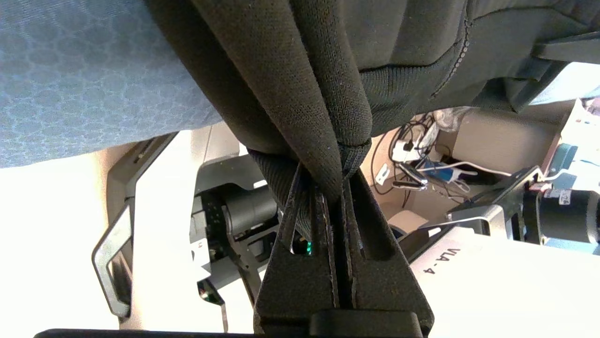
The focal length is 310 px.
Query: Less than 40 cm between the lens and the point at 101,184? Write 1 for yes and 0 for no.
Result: 0
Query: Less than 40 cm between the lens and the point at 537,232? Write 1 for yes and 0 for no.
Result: 0
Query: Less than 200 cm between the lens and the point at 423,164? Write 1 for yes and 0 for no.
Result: 1
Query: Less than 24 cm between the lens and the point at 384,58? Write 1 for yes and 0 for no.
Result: 1
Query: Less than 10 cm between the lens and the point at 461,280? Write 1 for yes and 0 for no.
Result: 0
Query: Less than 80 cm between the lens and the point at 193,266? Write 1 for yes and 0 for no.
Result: 1
